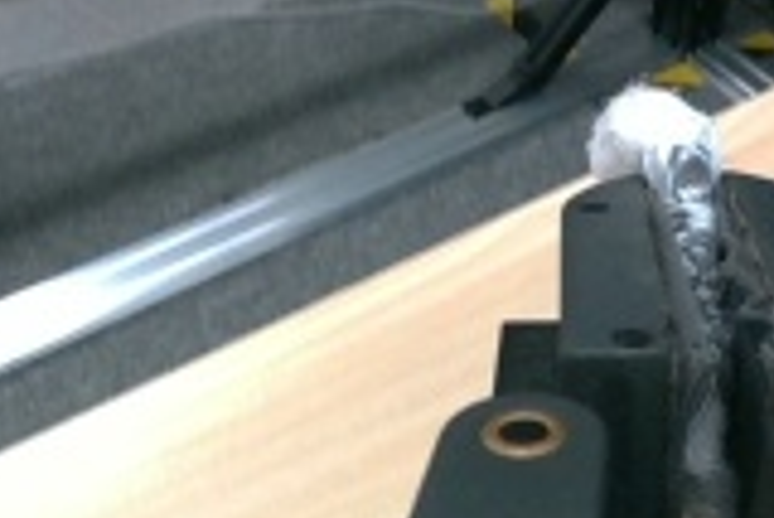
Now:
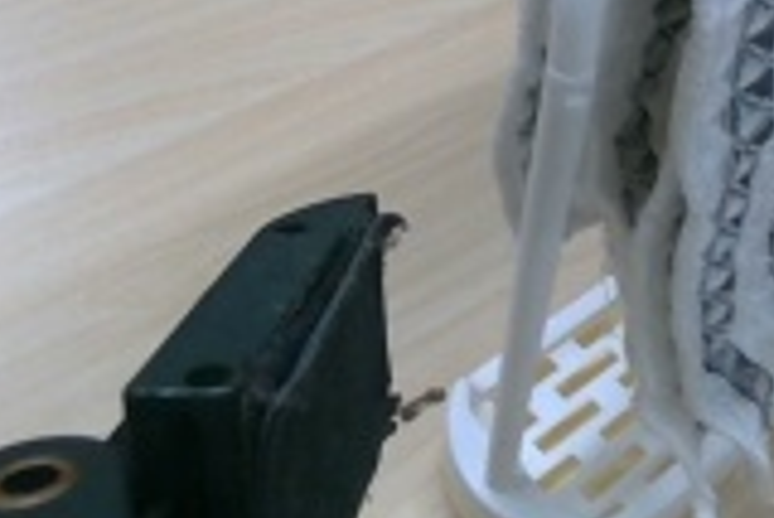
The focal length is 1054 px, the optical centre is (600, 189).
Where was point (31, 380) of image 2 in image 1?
out of view
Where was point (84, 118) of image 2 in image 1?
out of view
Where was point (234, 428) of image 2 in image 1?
on the gripper
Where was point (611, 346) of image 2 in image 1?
out of view
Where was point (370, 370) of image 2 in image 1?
on the gripper
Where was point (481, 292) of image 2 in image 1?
out of view
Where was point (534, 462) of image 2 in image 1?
out of view
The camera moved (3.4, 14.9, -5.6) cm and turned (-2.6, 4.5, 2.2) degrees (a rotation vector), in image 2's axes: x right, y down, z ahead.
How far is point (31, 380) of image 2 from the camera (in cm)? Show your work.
In image 1: out of view, so can't triangulate
Depth by eye ≈ 29.0 cm
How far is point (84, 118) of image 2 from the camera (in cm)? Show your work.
In image 1: out of view, so can't triangulate
Depth by eye ≈ 35.9 cm
